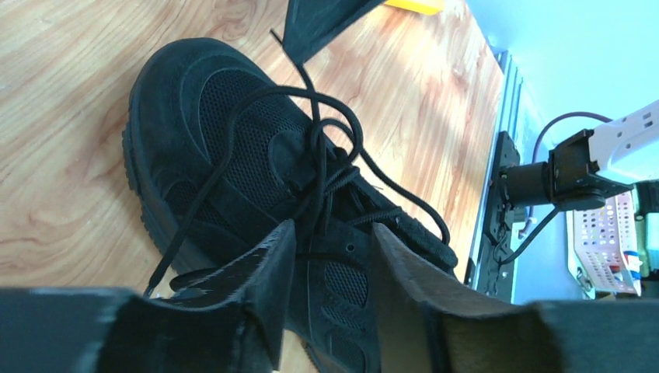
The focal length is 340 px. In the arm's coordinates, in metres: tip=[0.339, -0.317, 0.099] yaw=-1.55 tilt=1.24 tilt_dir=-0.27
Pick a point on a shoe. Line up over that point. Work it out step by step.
Shoe: pixel (236, 167)
Spot straight below the gripper: (311, 232)
Error right in the picture ≈ -0.035 m
Error up in the picture ≈ 0.027 m
Picture right, in the arm's axes = (cos(yaw), sin(yaw)) = (cos(-1.55), sin(-1.55)) = (0.021, -1.000)
Picture up, in the arm's axes = (-sin(yaw), cos(yaw)) = (1.000, 0.021)
Move = error right · picture right + error up · picture up = -0.035 · (0.021, -1.000) + 0.027 · (1.000, 0.021) = (0.026, 0.036) m
Target = tip + move = (0.339, -0.317) + (0.026, 0.036) = (0.365, -0.281) m
Distance to move = √(0.026² + 0.036²) = 0.044 m
Lined up to begin with (within 0.02 m)? 0.044 ≥ 0.02, so no
